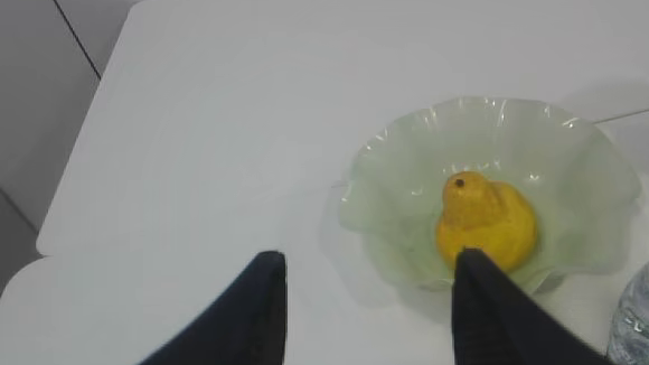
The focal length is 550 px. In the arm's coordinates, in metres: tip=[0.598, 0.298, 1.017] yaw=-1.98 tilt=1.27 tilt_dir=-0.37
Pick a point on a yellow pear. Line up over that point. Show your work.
Yellow pear: pixel (487, 221)
Where the gripper would land: below the image
Gap right in the image ≈ 0.059 m
Gap up in the image ≈ 0.190 m
Image right, in the arm's axes = (cos(yaw), sin(yaw)) = (cos(-1.98), sin(-1.98)) = (-0.398, -0.917)
Image up, in the arm's axes = (-sin(yaw), cos(yaw)) = (0.917, -0.398)
Move = gap right × image right + gap up × image up = 0.059 × (-0.398, -0.917) + 0.190 × (0.917, -0.398) = (0.151, -0.130) m
New position = tip + move = (0.598, 0.298) + (0.151, -0.130) = (0.749, 0.168) m
Distance to move = √(0.151² + (-0.130)²) = 0.199 m
Lined up before moving (within 0.02 m)? 0.199 ≥ 0.02, so no
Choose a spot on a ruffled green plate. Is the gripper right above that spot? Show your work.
Ruffled green plate: pixel (560, 133)
Where the gripper would land: below the image
Gap right in the image ≈ 0.137 m
Gap up in the image ≈ 0.294 m
Image right, in the arm's axes = (cos(yaw), sin(yaw)) = (cos(-1.98), sin(-1.98)) = (-0.398, -0.917)
Image up, in the arm's axes = (-sin(yaw), cos(yaw)) = (0.917, -0.398)
Move = gap right × image right + gap up × image up = 0.137 × (-0.398, -0.917) + 0.294 × (0.917, -0.398) = (0.215, -0.243) m
New position = tip + move = (0.598, 0.298) + (0.215, -0.243) = (0.813, 0.055) m
Distance to move = √(0.215² + (-0.243)²) = 0.324 m
Lined up (within 0.02 m)? 0.324 ≥ 0.02, so no
